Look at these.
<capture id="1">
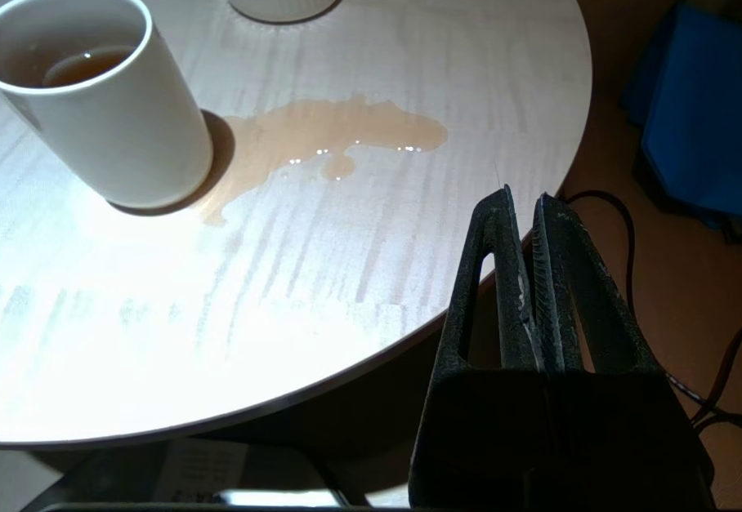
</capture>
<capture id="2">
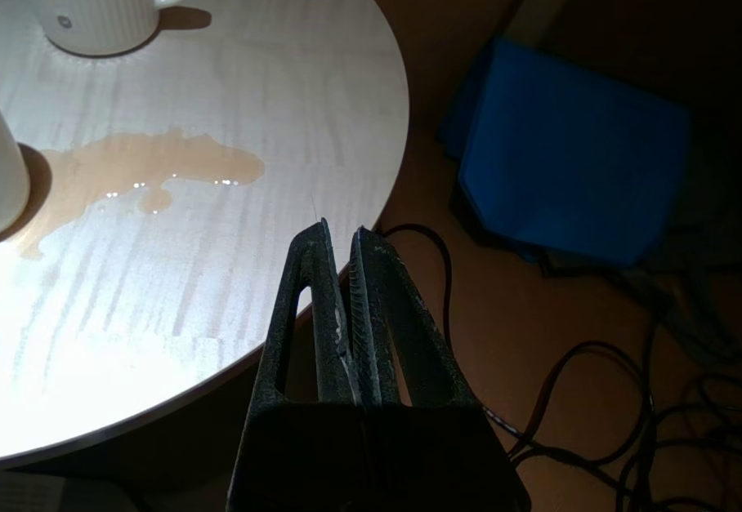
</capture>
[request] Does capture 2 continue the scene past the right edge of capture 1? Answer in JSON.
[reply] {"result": "yes"}
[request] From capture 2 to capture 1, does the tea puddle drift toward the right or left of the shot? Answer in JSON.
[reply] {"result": "right"}
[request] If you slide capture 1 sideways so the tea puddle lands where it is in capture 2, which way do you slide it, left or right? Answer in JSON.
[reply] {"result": "left"}
